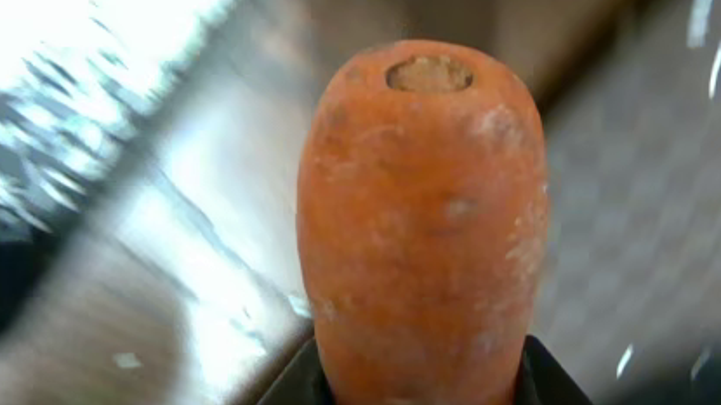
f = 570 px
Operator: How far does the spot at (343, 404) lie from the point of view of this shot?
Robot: 8.6 cm
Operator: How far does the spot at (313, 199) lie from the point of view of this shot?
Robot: 7.1 cm
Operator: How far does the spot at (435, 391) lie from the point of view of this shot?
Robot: 7.5 cm
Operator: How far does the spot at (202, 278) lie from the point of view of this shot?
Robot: 17.8 cm
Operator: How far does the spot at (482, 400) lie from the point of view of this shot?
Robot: 7.8 cm
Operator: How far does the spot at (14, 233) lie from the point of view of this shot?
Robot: 16.5 cm
